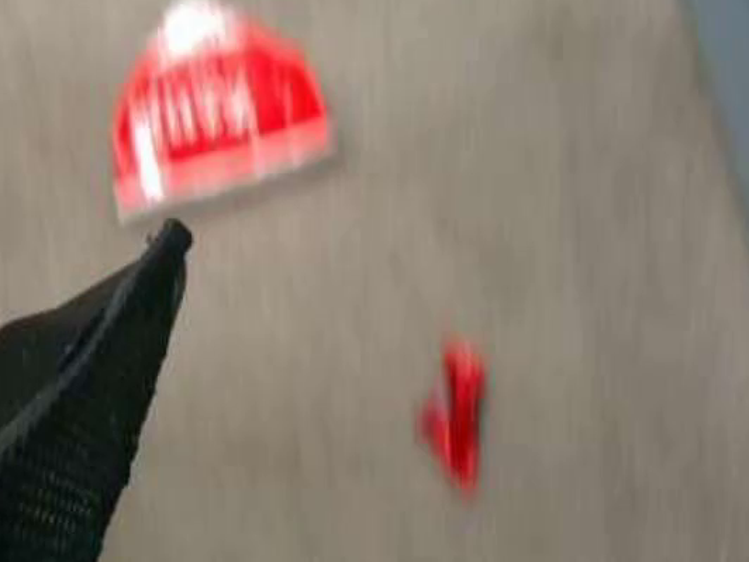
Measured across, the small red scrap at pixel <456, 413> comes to 3.6 centimeters.
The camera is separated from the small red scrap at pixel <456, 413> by 40.3 centimeters.
